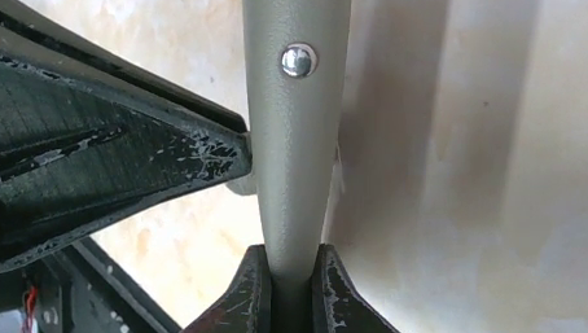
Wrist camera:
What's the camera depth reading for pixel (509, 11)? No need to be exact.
137 mm.

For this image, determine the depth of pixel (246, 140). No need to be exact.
158 mm.

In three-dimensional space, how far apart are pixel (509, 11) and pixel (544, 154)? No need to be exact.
37 mm.

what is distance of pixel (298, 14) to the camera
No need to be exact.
102 mm.

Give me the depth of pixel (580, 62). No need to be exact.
125 mm.

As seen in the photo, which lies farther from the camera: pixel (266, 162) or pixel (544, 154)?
Pixel (544, 154).

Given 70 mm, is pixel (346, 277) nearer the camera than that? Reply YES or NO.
NO.

